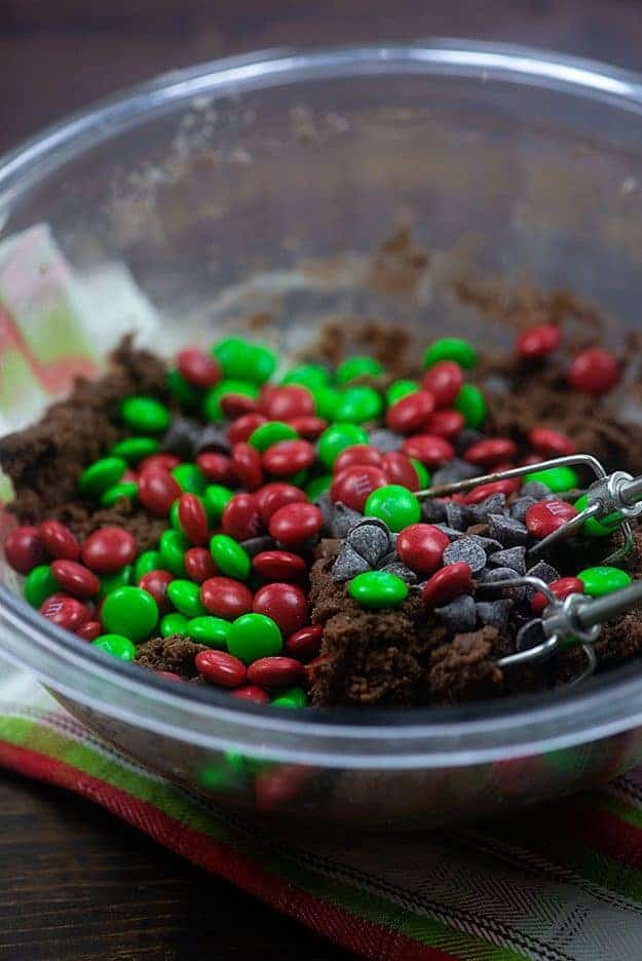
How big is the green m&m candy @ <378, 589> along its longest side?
1.3 centimetres
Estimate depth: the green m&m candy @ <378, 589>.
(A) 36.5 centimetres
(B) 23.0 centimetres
A
